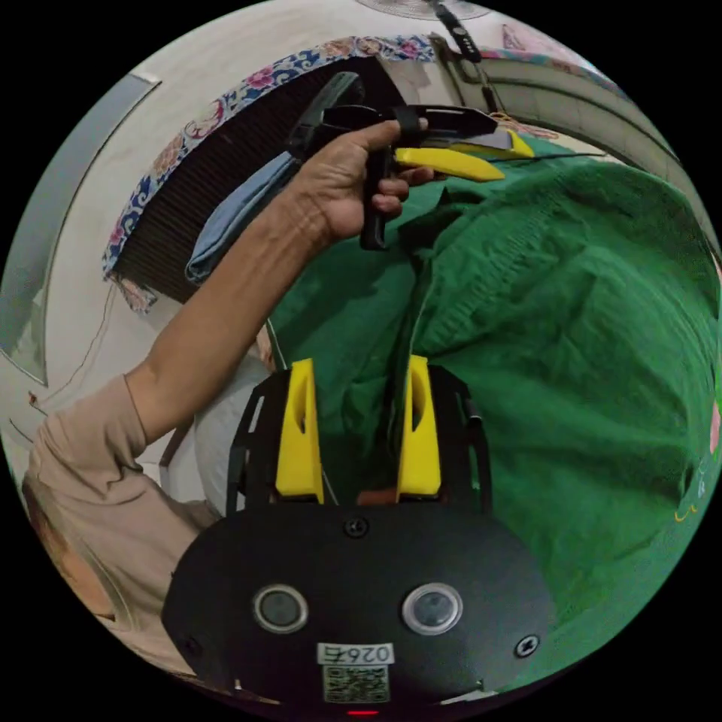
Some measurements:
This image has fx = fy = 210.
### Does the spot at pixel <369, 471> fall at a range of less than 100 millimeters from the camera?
nope

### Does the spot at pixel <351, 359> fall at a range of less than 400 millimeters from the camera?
yep

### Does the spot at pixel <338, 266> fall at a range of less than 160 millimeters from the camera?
nope

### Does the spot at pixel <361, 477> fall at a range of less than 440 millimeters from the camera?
yep

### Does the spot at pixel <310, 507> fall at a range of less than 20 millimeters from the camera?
nope

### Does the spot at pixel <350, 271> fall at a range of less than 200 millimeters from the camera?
nope

